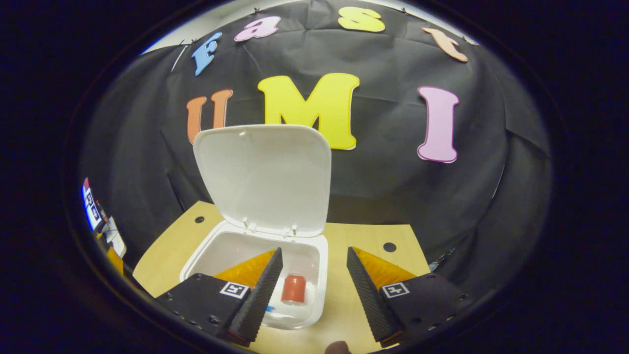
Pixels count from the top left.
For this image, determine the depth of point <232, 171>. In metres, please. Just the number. 0.184
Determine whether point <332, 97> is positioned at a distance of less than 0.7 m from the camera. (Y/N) Y
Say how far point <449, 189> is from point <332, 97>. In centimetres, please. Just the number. 58.9
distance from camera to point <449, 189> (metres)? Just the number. 0.453
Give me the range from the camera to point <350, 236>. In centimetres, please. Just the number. 57.1
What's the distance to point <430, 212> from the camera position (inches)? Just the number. 20.7
